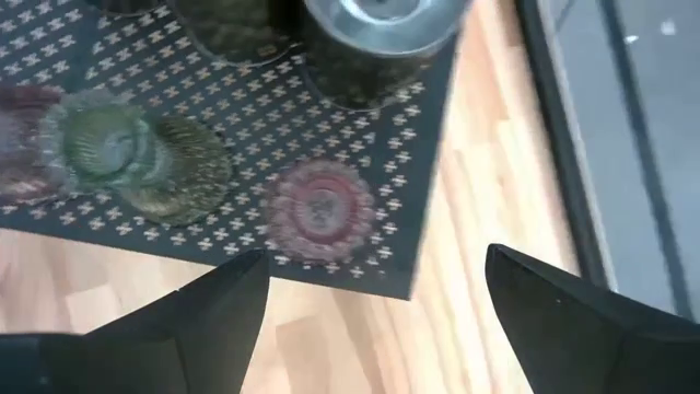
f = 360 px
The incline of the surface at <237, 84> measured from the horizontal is 1°.
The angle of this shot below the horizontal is 81°.
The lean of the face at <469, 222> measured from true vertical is 90°.
